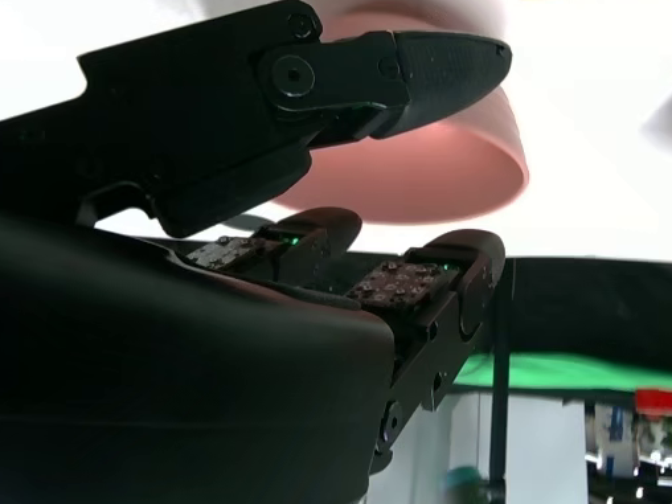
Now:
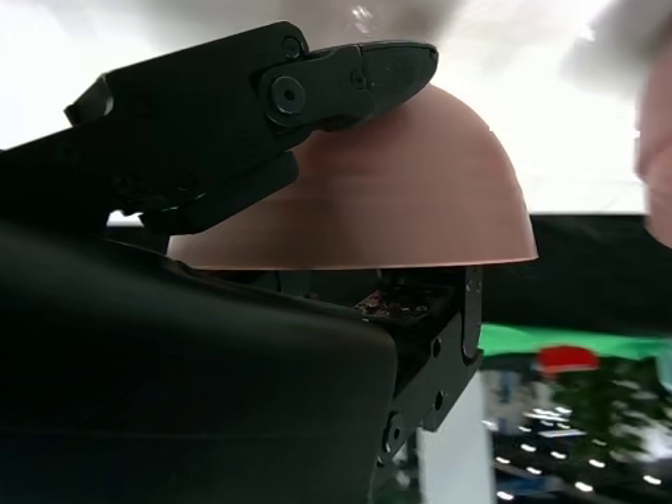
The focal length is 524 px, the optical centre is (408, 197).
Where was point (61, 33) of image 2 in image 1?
hidden
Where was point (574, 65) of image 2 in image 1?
[633, 143]
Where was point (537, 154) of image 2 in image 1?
[614, 208]
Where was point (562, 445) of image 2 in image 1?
out of view
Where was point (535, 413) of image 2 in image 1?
[649, 457]
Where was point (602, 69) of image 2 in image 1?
[661, 145]
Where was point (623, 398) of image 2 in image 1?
out of view
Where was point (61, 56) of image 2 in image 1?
hidden
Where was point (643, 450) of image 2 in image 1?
out of view
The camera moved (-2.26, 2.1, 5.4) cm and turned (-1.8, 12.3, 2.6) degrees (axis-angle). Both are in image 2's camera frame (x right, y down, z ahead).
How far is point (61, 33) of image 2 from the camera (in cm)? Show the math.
Match in image 1: hidden, so can't triangulate
Depth ≈ 21.2 cm
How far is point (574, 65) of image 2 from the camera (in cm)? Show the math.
Match in image 1: (633, 143)
Lens distortion: small
With the camera's turn undone = (633, 143) rotated by (1.8, -12.3, -2.6) degrees = (507, 123)
Shift in x = 507 − 574 = -67 px
Pixels from centre = 507 − 408 = 99 px
Depth = (focal length × move right − pixels from centre × move ahead) ÷ shift = (524 × (-2.26) − 99 × 5.4) ÷ (-67) = (-1184.24 − 534.6) ÷ (-67) = -1718.84 ÷ (-67) = 25.7 cm
